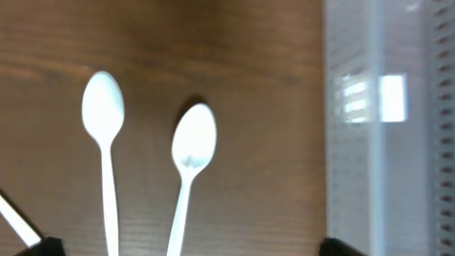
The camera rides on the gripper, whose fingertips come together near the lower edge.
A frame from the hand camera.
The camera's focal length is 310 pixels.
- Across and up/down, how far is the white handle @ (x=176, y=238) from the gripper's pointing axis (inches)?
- 0.4in left, then 5.1in down
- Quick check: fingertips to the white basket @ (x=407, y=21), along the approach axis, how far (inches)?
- 10.1in
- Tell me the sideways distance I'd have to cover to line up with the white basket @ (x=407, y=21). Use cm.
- 21.8cm right
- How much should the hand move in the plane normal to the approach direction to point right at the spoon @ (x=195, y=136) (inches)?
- 0.3in right, then 1.6in down
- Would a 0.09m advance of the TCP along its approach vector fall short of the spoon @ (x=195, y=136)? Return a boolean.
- True
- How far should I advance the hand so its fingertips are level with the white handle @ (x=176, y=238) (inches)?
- 5.8in
